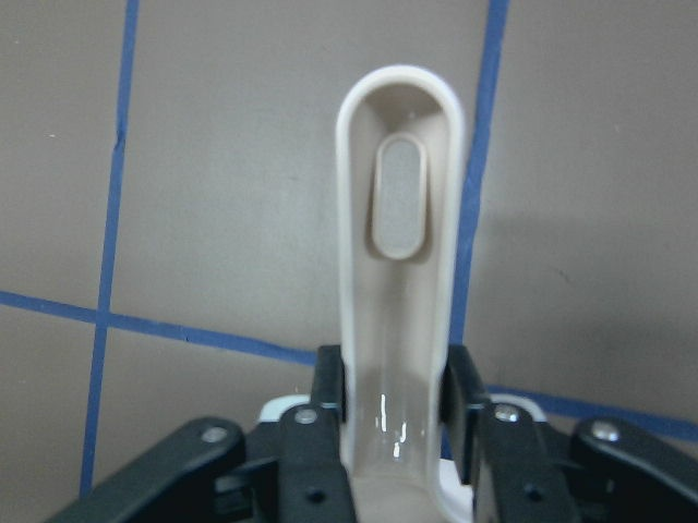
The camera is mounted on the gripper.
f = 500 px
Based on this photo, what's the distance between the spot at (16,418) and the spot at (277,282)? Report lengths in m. approx. 0.225 m
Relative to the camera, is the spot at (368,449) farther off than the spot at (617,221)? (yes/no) no
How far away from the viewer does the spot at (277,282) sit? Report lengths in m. approx. 0.308 m
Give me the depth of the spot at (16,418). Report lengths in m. approx. 0.360 m
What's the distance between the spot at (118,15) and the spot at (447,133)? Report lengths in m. approx. 0.303 m
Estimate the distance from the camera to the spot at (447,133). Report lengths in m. approx. 0.140 m
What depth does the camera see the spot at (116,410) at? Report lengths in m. approx. 0.338 m
